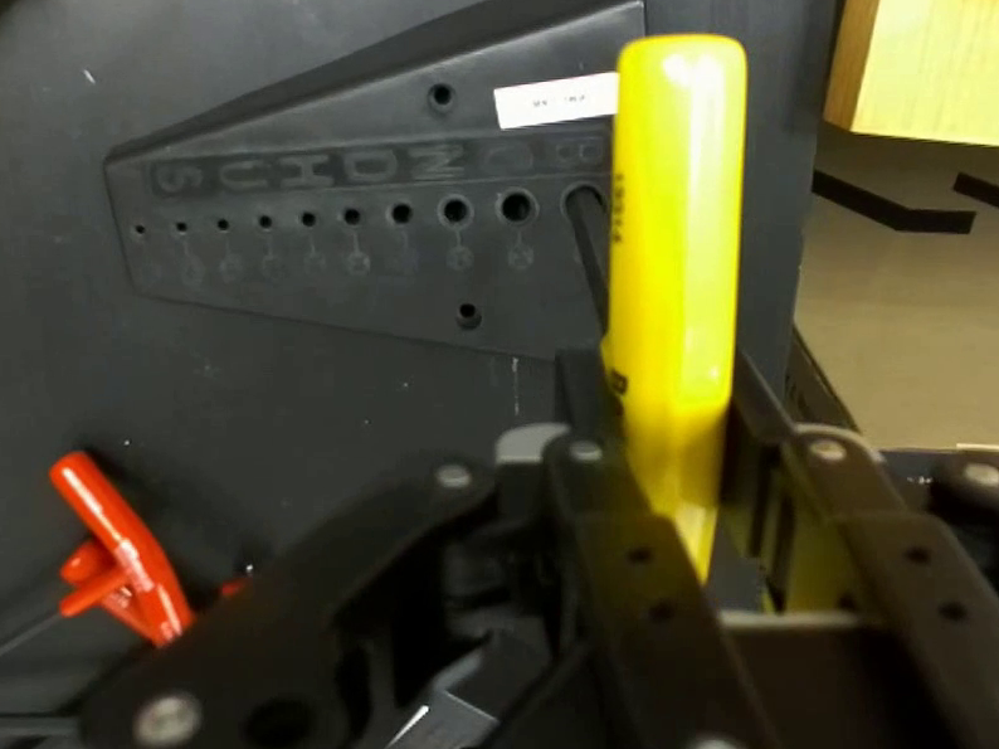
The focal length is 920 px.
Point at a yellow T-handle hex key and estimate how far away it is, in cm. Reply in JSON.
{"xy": [683, 71], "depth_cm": 13.6}
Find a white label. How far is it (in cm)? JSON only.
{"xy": [583, 96], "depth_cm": 29.7}
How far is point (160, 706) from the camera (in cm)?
8.2
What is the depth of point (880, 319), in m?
0.632
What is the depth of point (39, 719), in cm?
40.9
